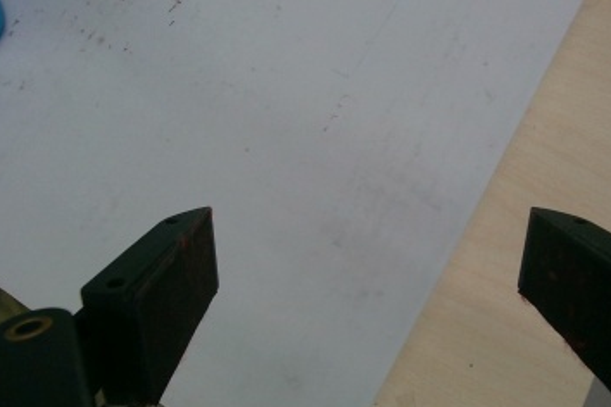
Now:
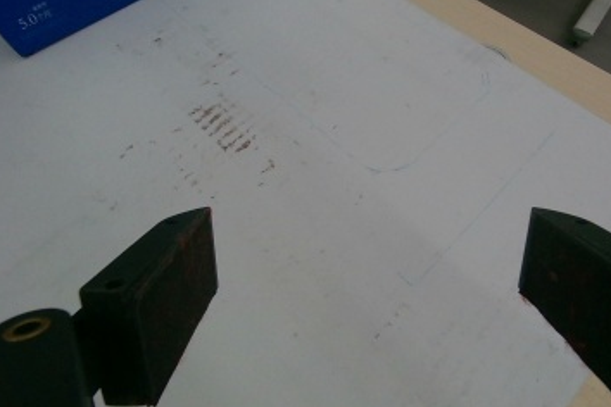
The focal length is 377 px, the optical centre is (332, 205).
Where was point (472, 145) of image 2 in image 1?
out of view
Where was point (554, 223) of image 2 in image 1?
on the gripper
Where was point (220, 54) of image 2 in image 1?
out of view
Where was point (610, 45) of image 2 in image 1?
out of view
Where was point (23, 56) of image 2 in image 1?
out of view
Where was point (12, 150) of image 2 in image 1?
out of view
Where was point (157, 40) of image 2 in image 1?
out of view
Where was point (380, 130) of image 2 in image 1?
out of view
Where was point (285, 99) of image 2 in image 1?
out of view
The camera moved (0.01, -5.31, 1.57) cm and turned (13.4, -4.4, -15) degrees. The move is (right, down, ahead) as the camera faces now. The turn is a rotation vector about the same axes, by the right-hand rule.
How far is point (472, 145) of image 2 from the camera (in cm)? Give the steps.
In image 1: out of view, so can't triangulate
Estimated depth ≈ 31.8 cm
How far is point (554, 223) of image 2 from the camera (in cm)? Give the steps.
In image 1: it moves with the camera, so can't triangulate
Estimated depth ≈ 8.4 cm
